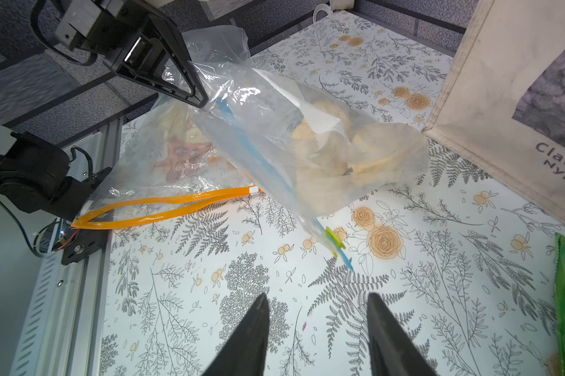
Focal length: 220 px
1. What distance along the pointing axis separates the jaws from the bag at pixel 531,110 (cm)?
Close to 16.9 centimeters.
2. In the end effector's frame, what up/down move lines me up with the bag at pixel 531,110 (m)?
Move the gripper 0.046 meters up.
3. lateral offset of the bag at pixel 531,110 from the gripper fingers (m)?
0.216 meters to the right, more or less.
